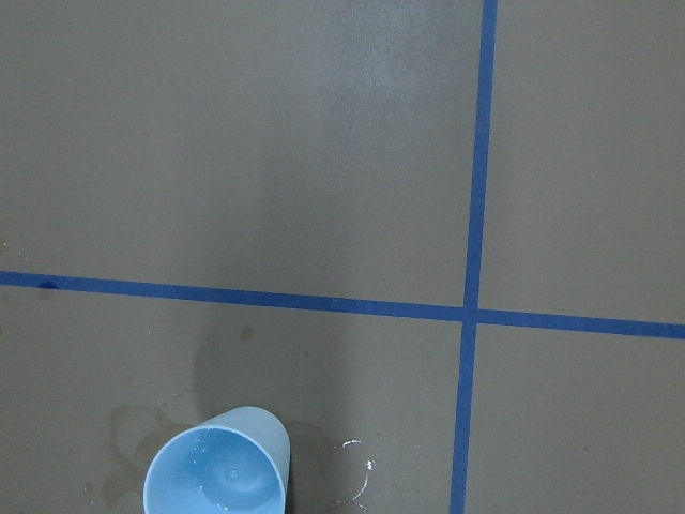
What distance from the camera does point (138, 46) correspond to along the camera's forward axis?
0.363 metres

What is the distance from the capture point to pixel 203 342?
0.351 m

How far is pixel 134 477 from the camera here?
0.350 meters

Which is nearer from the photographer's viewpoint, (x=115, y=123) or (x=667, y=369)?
(x=667, y=369)

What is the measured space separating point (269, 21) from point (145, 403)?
28.8cm

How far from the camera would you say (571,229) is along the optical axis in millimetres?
339

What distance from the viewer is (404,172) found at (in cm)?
34.8

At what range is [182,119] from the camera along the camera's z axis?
359 millimetres

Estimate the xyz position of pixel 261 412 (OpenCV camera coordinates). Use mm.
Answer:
(-55, 107, 336)

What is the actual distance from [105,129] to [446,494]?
0.355 metres

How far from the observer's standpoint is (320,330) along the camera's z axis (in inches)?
13.64

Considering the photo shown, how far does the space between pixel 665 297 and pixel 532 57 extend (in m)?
0.188

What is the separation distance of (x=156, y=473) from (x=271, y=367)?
101 millimetres

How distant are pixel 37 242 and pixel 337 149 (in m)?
0.230

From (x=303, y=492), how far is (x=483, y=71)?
320 mm

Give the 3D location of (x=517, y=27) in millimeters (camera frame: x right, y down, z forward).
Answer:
(123, -161, 348)

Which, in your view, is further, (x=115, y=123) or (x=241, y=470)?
(x=115, y=123)

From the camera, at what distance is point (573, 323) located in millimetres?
337

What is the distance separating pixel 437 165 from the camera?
347mm

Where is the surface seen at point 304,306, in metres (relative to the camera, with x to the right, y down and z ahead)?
(-0.027, 0.036, 0.348)
